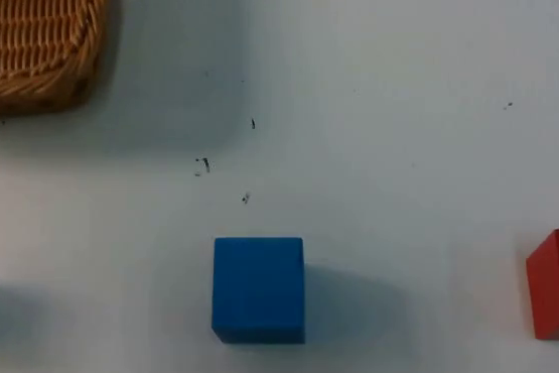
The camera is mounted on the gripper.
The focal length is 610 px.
If you widened the canvas to add room next to the blue cube at pixel <258, 279> on the side away from the red cube at pixel <556, 267>, which edge would you extend, right or left? Answer: Left.
If you're looking at the blue cube at pixel <258, 279> in the image and want to look at the red cube at pixel <556, 267> next, which way do you shift your gaze, right or left? Answer: Right.
